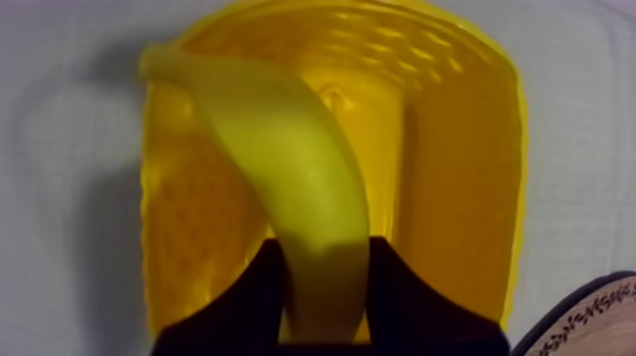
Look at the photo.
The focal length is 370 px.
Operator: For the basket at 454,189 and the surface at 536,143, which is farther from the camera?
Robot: the surface at 536,143
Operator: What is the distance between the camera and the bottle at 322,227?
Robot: I don't see any bottle in this image.
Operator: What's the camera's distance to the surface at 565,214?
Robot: 28.1 centimeters
